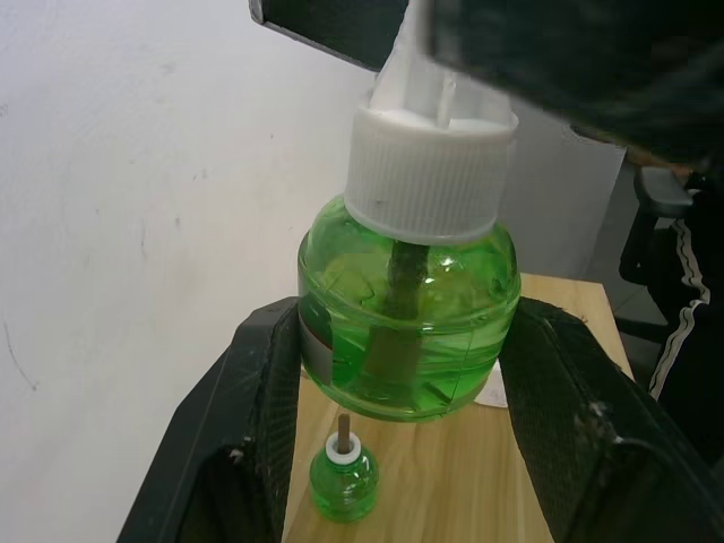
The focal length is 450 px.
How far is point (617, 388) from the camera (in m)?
0.062
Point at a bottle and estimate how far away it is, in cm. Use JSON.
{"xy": [411, 277], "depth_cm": 7.0}
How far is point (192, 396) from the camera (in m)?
0.065
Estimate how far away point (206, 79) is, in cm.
26.0
